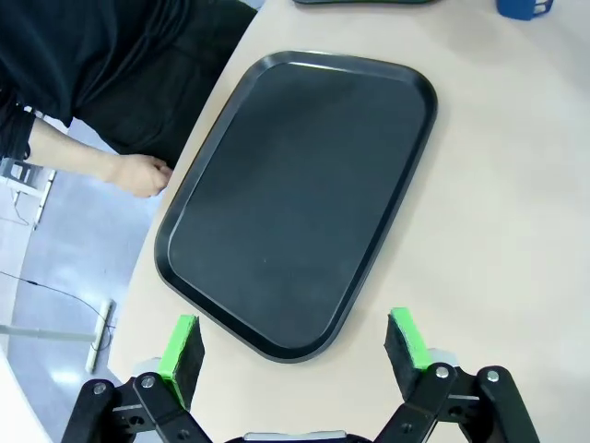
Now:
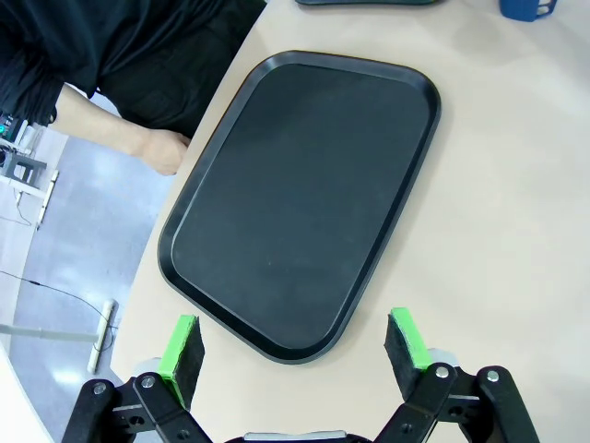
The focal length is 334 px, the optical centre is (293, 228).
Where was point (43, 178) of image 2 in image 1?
[40, 178]
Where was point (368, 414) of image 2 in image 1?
[367, 414]
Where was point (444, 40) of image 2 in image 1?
[441, 39]
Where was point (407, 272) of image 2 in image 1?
[403, 271]
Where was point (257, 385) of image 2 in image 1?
[254, 384]
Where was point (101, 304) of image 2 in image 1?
[99, 303]
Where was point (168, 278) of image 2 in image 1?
[165, 277]
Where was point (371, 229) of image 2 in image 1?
[368, 228]
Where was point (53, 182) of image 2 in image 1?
[50, 181]
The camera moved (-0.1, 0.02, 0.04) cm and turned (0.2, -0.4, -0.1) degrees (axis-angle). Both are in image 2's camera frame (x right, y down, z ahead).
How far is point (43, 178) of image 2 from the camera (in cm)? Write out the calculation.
Match in image 1: (40, 178)
Lens distortion: too large to triangulate
Depth by eye ≈ 255.4 cm
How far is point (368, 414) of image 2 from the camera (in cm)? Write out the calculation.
Match in image 1: (367, 414)
Lens distortion: too large to triangulate
Depth by eye ≈ 27.1 cm
